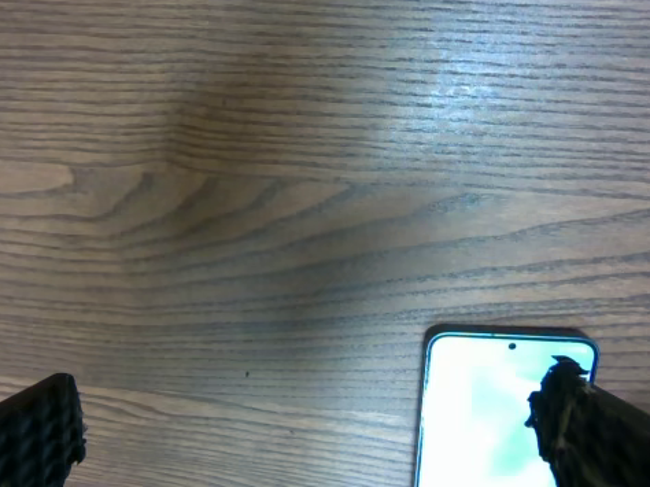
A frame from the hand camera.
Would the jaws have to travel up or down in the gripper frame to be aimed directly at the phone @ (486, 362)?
It's down.

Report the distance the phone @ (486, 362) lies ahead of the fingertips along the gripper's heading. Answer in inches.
Something like 3.7 in.

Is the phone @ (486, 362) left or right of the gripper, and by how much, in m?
That's 0.091 m to the right.

